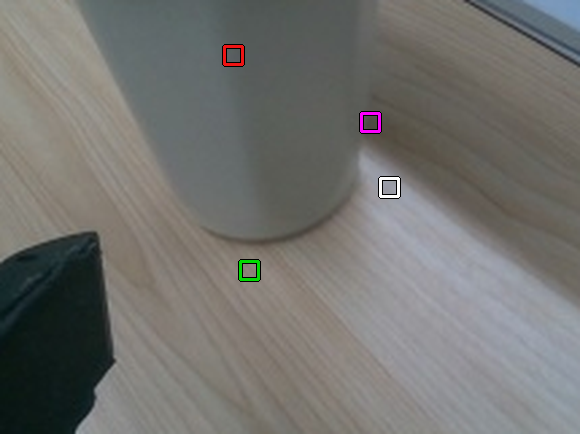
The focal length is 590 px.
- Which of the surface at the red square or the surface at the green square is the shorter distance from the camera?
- The surface at the red square.
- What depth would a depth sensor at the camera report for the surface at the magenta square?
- 223 millimeters.
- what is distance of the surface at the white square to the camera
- 207 millimeters.
